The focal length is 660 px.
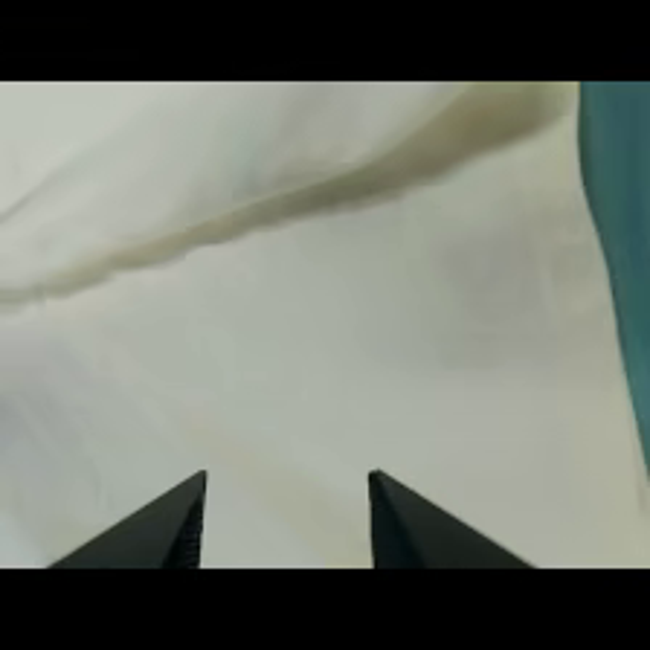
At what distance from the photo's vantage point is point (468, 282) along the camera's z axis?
0.743 feet

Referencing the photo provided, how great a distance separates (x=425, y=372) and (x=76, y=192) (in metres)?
0.246

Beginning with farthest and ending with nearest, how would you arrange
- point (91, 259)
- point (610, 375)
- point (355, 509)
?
1. point (91, 259)
2. point (355, 509)
3. point (610, 375)

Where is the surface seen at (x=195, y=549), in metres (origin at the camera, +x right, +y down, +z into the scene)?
(-0.023, 0.051, 0.181)

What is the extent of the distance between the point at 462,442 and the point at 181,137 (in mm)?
193

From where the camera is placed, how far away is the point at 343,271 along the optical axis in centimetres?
26.5

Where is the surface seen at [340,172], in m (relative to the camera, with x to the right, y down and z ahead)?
(0.023, -0.073, 0.257)

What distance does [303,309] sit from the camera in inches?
11.22

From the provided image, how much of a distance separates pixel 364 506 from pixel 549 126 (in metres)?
0.164

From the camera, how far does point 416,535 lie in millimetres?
151

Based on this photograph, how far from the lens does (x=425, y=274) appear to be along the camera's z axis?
238mm

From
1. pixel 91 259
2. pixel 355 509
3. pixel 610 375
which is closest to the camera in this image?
pixel 610 375

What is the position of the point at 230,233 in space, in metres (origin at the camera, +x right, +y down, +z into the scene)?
(-0.024, -0.059, 0.309)

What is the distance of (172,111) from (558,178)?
189 millimetres

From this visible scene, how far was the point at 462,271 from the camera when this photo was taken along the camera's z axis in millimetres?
227

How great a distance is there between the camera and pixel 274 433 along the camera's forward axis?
1.039 feet

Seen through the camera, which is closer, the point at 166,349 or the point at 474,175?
the point at 474,175

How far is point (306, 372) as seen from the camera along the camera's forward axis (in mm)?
292

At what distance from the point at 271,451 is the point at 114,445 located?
143 mm

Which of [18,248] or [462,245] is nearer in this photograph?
[462,245]

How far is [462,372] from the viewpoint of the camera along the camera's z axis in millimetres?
237
